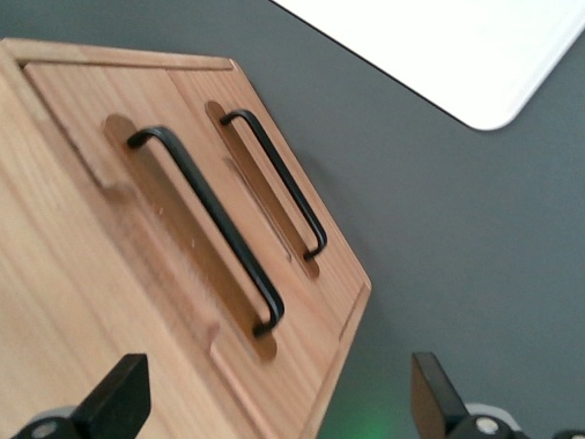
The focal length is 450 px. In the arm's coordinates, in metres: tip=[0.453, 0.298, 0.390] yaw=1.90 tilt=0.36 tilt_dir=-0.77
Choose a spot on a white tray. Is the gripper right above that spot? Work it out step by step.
White tray: at (449, 13)
Spot straight below the gripper: (406, 157)
Gap right in the image ≈ 0.038 m
Gap up in the image ≈ 0.156 m
Image right, in the arm's axes = (cos(yaw), sin(yaw)) = (cos(1.90), sin(1.90)) = (-0.323, 0.946)
Image up, in the arm's axes = (-sin(yaw), cos(yaw)) = (-0.946, -0.323)
Move = gap right × image right + gap up × image up = 0.038 × (-0.323, 0.946) + 0.156 × (-0.946, -0.323) = (-0.160, -0.014) m
Target = tip + move = (0.453, 0.298) + (-0.160, -0.014) = (0.293, 0.284) m
Distance to move = √((-0.160)² + (-0.014)²) = 0.161 m
Lined up (within 0.02 m)? 0.161 ≥ 0.02, so no
